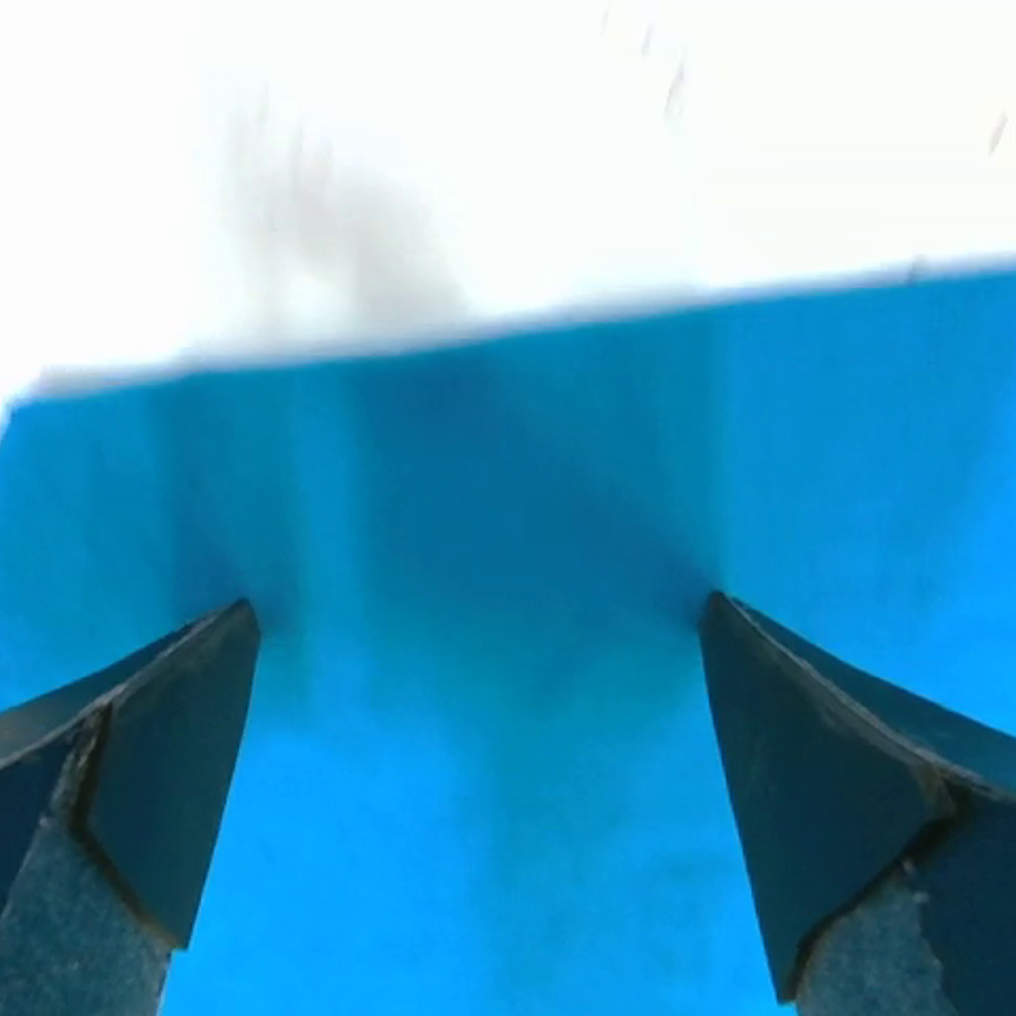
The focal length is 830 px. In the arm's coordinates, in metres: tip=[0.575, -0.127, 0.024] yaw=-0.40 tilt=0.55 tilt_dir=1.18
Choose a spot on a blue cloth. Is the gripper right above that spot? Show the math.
Blue cloth: pixel (479, 538)
Going straight down, the gripper lands at: (474, 611)
Error right in the image ≈ 0.000 m
Error up in the image ≈ 0.014 m
Image right, in the arm's axes = (cos(yaw), sin(yaw)) = (cos(-0.40), sin(-0.40)) = (0.921, -0.389)
Image up, in the arm's axes = (-sin(yaw), cos(yaw)) = (0.389, 0.921)
Move = error right * image right + error up * image up = 0.000 * (0.921, -0.389) + 0.014 * (0.389, 0.921) = (0.005, 0.013) m
Goal = tip + move = (0.575, -0.127) + (0.005, 0.013) = (0.580, -0.114) m
Distance to move = sqrt(0.005^2 + 0.013^2) = 0.014 m
Lined up (within 0.02 m)? 0.014 < 0.02, so yes
